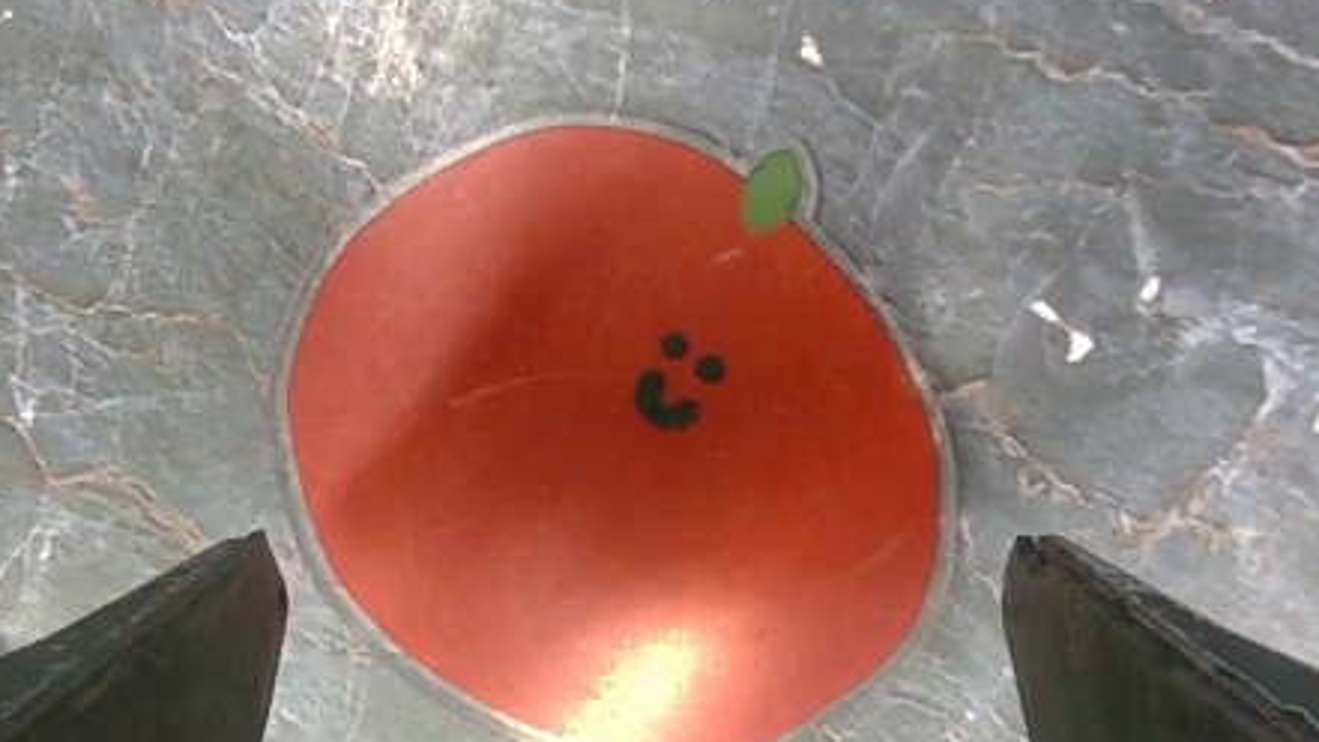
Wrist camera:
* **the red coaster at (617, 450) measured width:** 77 mm
